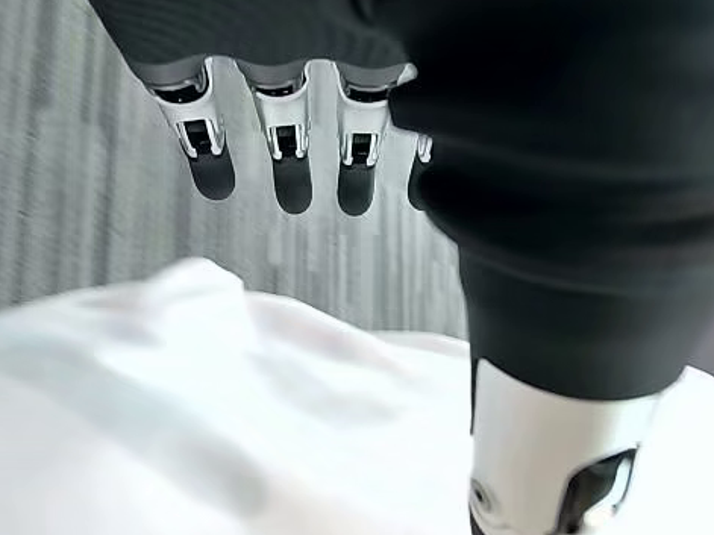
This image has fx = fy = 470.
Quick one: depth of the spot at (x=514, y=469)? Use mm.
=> 82
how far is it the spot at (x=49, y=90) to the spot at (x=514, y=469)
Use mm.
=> 717
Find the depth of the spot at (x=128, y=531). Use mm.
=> 120
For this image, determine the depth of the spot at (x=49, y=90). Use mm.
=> 605
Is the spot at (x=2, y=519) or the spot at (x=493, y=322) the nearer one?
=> spot at (x=493, y=322)
